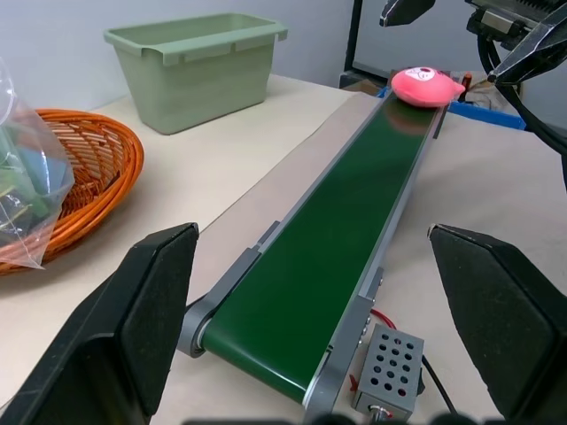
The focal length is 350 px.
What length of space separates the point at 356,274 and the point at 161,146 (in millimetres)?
392

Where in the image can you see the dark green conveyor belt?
(336, 239)

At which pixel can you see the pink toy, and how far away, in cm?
[424, 85], 51.4 cm

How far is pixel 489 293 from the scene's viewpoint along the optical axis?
7.5cm

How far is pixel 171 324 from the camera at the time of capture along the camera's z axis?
79 mm

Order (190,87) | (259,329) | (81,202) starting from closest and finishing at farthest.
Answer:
(259,329)
(81,202)
(190,87)

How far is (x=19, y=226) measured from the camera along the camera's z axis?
28.5cm

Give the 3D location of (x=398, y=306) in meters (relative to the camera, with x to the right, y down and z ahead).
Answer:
(0.105, 0.086, 0.317)

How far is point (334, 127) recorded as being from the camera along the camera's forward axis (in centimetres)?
61.9

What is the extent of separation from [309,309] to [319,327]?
0.014 m

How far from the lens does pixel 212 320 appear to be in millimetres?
234

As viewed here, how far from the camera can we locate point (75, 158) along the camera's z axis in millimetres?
428

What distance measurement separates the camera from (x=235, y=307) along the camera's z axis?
24.2cm

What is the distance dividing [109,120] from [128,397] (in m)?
0.429

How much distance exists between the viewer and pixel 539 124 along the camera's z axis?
8.73 inches

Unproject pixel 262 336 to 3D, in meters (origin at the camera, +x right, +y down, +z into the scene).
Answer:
(-0.013, 0.081, 0.227)

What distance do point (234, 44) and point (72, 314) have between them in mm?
546

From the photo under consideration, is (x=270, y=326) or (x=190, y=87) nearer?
(x=270, y=326)

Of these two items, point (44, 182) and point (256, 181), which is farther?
point (256, 181)
